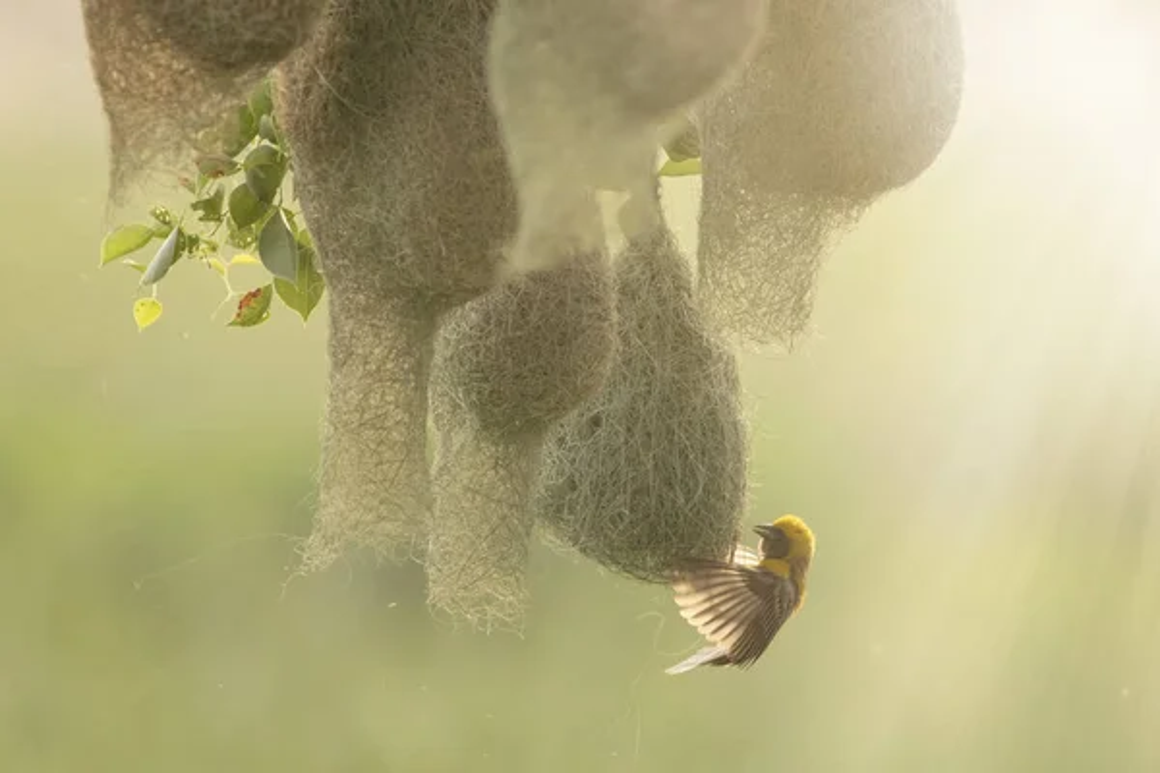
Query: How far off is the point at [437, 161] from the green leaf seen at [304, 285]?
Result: 0.282 m
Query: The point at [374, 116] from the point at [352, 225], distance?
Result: Somewhere around 0.064 m.
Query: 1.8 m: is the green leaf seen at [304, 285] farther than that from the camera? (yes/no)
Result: No
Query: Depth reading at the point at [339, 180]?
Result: Depth: 1.072 m.
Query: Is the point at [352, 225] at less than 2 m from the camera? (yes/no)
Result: Yes
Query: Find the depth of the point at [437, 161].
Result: Maybe 1.037 m.
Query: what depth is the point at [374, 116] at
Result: 1.061 m, roughly.
